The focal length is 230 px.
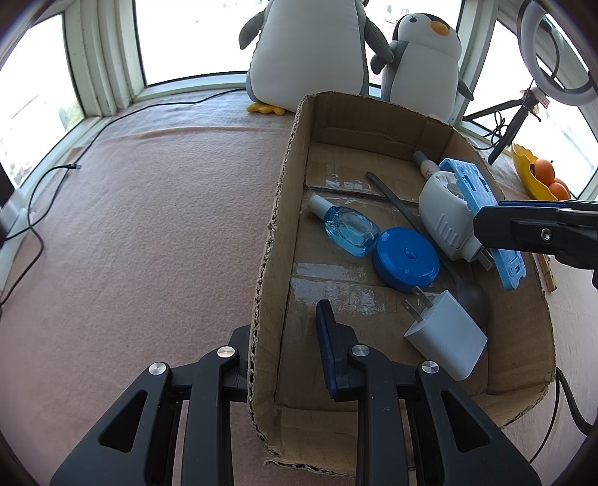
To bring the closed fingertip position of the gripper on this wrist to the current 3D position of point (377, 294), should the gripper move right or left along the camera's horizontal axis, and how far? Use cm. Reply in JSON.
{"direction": "right", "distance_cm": 5.3}

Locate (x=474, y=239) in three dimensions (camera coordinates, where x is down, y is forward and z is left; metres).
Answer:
(-0.006, 0.128, -0.127)

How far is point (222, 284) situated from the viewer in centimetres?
14.3

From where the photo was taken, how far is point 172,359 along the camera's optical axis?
0.370 ft

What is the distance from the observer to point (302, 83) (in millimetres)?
242

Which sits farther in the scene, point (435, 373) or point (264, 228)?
point (264, 228)

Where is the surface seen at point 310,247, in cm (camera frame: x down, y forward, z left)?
(-0.1, 15.8, -1.0)

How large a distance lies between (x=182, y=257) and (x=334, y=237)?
4.28 inches

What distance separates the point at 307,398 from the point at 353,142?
239mm

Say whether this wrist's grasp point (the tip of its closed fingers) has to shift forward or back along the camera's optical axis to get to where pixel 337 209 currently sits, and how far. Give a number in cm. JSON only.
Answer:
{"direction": "forward", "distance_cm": 3.1}

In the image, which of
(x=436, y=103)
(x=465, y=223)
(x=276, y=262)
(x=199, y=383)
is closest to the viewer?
(x=199, y=383)

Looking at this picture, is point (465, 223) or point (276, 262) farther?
point (465, 223)

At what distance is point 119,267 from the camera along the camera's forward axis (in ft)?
0.46

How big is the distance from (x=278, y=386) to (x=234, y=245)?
98 millimetres

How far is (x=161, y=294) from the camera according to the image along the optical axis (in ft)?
0.44

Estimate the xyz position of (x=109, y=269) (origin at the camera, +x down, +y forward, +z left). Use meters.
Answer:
(0.016, 0.140, 0.149)

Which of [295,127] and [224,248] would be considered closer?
[295,127]

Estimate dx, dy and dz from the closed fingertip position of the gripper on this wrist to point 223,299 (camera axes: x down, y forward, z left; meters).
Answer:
(-0.003, 0.007, 0.045)

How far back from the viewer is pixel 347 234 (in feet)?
0.50

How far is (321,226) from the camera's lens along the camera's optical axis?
6.66 inches

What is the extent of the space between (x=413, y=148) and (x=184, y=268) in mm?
256

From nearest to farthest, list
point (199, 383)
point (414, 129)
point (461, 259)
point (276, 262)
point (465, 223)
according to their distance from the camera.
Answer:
point (199, 383)
point (276, 262)
point (465, 223)
point (461, 259)
point (414, 129)

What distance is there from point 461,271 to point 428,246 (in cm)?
4.0

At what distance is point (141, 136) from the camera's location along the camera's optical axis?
251mm

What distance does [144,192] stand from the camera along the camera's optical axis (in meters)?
0.19

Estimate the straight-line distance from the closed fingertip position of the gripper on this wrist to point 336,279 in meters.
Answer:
0.03

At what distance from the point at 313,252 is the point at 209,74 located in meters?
0.45
